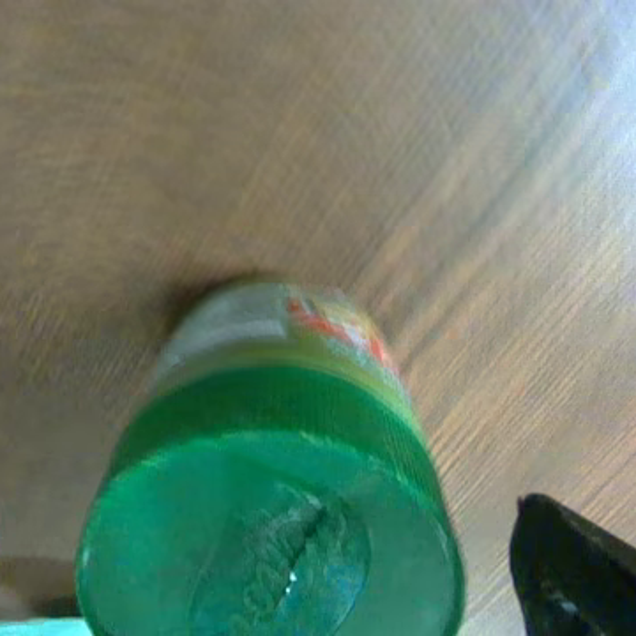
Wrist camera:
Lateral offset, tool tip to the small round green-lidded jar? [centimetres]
Right by 0.5 cm
